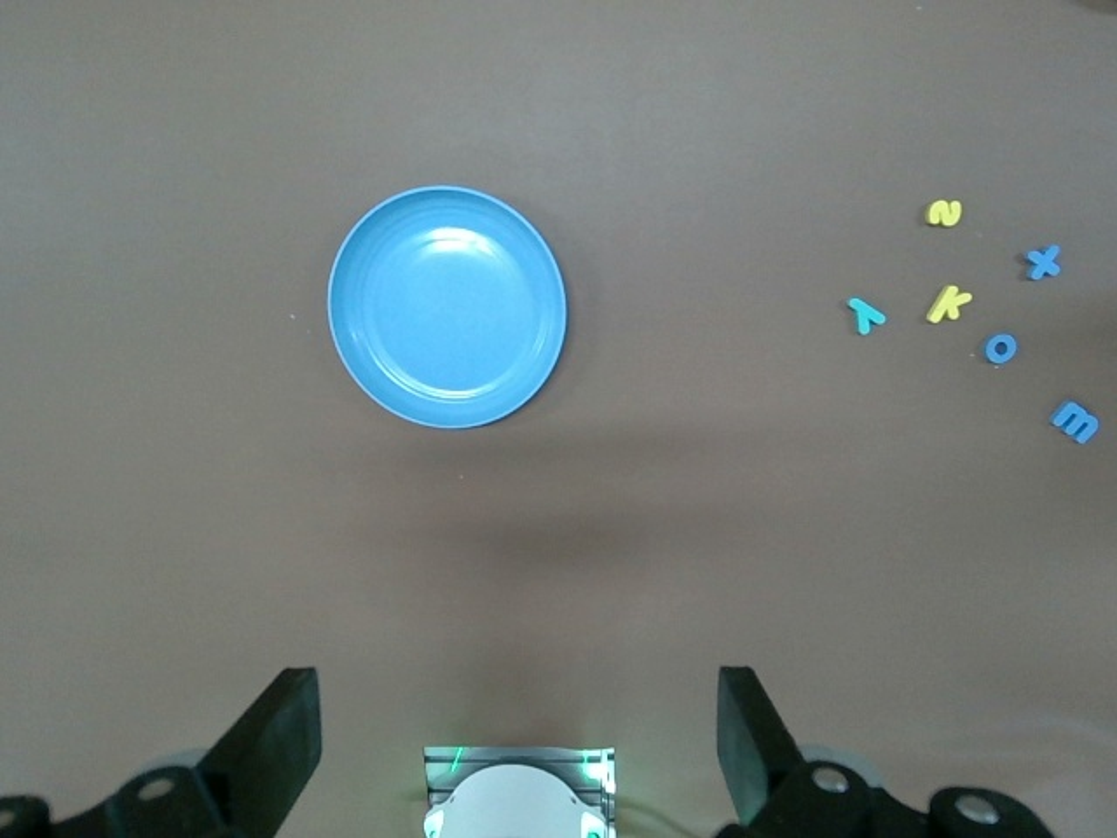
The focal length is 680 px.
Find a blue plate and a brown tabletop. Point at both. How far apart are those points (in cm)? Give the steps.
Blue plate: pixel (449, 309), depth ~ 57.0 cm
Brown tabletop: pixel (698, 559), depth ~ 62.6 cm
Gap in the image plane ~ 31.3 cm
Depth gap = 62.6 - 57.0 = 5.6 cm
Straight-line distance = sqrt(gap in the image plane**2 + depth gap**2) = sqrt(31.3**2 + 5.6**2) = 31.8 cm
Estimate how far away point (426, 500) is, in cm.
62.0
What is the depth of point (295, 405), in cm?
60.2
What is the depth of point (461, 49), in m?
0.529
